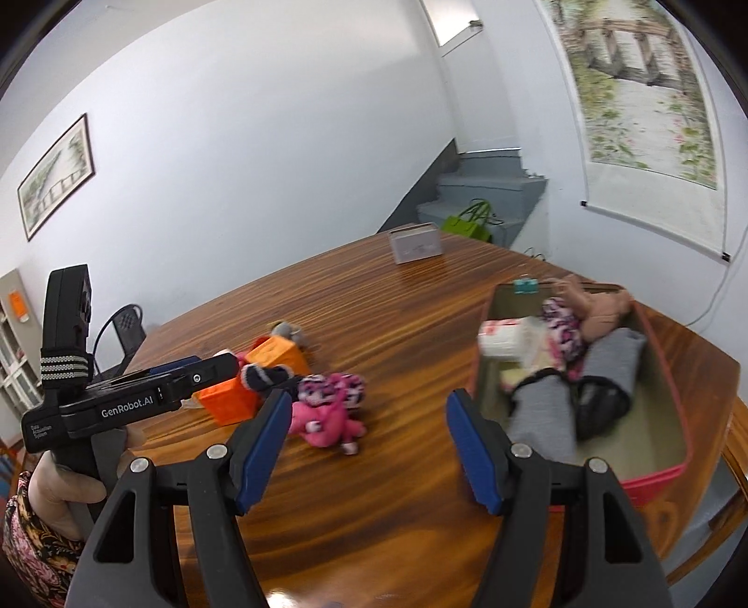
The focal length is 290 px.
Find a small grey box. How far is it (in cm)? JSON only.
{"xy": [416, 243], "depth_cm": 60.2}
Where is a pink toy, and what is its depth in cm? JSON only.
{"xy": [327, 421], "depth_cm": 23.9}
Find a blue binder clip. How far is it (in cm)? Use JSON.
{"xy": [526, 285], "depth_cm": 30.3}
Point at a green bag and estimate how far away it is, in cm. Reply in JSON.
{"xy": [467, 224], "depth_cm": 130.6}
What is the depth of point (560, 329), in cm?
24.5
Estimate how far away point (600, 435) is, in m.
0.169
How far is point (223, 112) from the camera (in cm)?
136.3
